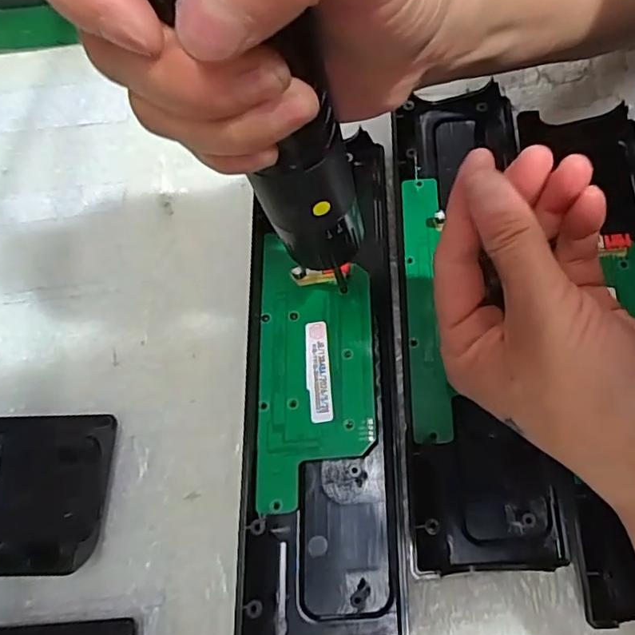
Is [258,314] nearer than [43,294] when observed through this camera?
Yes

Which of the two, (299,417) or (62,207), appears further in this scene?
(62,207)

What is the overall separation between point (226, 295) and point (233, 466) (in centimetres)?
8.8

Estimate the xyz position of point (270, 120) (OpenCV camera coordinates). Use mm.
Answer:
(-10, -50, 143)

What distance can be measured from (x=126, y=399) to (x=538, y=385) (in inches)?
8.20

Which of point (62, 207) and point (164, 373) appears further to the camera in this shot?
point (62, 207)

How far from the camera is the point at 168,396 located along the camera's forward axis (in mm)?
289

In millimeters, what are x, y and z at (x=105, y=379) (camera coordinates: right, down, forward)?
(-101, 31, 298)

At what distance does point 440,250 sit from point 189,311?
0.514 feet

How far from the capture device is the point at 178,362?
294mm

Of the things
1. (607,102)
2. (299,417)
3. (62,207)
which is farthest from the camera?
(62,207)

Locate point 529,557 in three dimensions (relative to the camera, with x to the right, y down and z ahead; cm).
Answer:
(9.3, 10.3, 22.2)

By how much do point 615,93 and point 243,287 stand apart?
9.50 inches

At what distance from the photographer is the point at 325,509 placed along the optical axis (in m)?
0.251

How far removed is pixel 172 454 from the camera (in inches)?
10.99

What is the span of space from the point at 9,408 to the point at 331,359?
0.524ft

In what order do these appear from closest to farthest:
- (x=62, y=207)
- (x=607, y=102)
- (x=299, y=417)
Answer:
(x=299, y=417) → (x=607, y=102) → (x=62, y=207)

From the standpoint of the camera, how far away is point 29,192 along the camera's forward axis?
348 millimetres

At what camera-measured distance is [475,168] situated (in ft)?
0.581

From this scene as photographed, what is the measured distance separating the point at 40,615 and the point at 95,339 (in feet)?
0.416

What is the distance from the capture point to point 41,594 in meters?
0.273

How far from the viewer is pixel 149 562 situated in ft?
0.871

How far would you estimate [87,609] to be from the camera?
264 millimetres
